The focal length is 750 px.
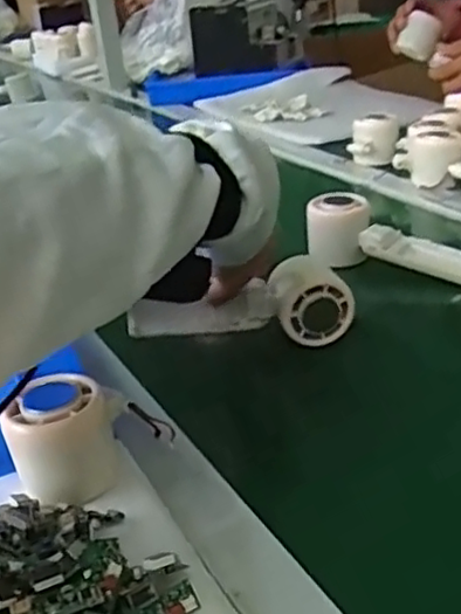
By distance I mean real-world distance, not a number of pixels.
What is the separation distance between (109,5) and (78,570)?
1599 mm

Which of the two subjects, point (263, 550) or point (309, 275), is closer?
point (263, 550)

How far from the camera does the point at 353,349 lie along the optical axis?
0.810 metres

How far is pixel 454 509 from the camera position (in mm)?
826

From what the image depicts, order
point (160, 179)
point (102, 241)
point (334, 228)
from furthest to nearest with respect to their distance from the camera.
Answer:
point (334, 228), point (160, 179), point (102, 241)

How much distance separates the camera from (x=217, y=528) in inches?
15.54

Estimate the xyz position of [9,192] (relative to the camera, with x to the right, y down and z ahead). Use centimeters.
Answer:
(-8.0, -4.1, 28.1)

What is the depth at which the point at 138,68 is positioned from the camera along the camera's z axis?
169.3cm

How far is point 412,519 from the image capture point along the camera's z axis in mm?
827

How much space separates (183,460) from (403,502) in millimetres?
465

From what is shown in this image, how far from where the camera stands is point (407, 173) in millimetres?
870

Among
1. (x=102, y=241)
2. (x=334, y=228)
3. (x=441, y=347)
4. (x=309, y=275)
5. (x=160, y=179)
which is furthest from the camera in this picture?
(x=441, y=347)

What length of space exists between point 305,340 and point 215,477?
0.163 metres

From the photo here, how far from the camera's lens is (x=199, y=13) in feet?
4.669

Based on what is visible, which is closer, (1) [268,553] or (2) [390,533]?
(1) [268,553]

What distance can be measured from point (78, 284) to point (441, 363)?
0.581m

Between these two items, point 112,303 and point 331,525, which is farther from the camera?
point 331,525

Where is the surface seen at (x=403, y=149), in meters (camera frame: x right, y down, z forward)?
(0.201, -0.182, 0.896)

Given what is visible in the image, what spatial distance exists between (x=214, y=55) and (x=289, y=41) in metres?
0.139

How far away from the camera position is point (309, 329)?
1.835ft

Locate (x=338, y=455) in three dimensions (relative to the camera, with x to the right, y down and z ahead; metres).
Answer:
(0.122, 0.167, 0.833)

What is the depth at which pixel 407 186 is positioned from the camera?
2.845 feet

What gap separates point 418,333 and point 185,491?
458 mm
